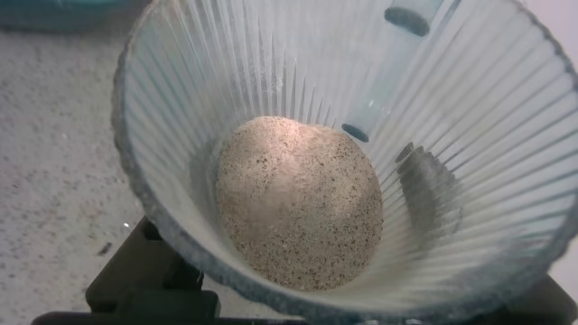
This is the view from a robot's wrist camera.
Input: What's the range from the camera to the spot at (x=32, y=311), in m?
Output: 0.183 meters.
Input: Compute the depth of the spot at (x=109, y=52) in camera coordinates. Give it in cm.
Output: 25.2 centimeters.
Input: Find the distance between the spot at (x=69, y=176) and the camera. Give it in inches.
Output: 8.4 inches.
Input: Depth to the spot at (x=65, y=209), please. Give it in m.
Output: 0.206 meters.
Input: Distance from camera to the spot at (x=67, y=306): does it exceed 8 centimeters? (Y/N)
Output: Y.
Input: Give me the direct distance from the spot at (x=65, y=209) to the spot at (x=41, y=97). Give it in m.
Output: 0.084 meters.
